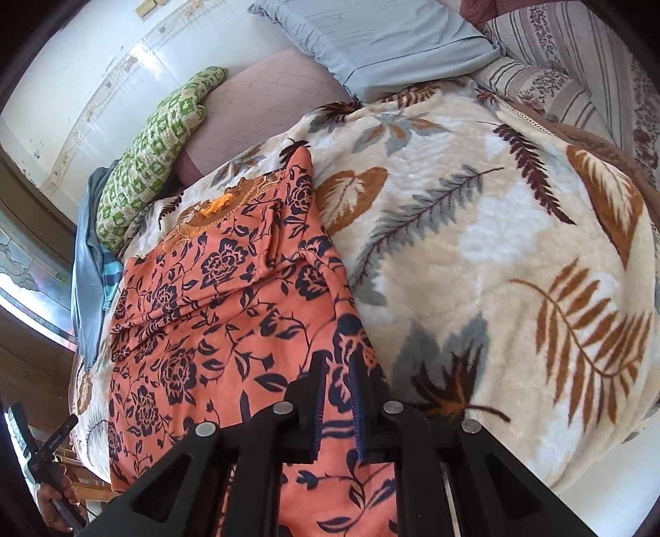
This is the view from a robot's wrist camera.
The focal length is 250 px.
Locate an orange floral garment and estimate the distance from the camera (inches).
(231, 314), 10.9 inches
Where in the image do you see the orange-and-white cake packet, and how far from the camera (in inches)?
I can't answer that: there isn't an orange-and-white cake packet in the photo.
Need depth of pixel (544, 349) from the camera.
5.7 inches.
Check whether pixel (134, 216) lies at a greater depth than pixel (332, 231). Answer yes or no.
Yes.
